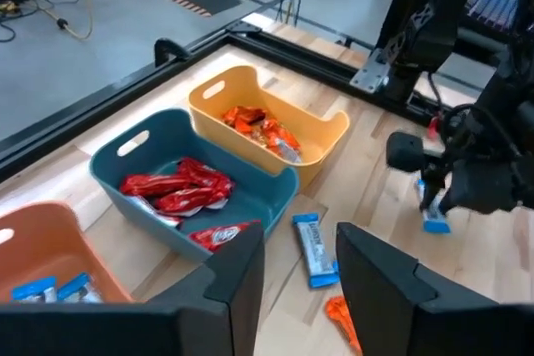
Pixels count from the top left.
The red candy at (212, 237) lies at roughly 36.4 cm from the camera.
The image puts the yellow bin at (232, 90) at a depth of 50.7 cm.
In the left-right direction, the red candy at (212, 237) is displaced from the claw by 7.7 cm to the left.
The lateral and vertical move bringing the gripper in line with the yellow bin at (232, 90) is 7.3 cm to the left and 1.3 cm up.
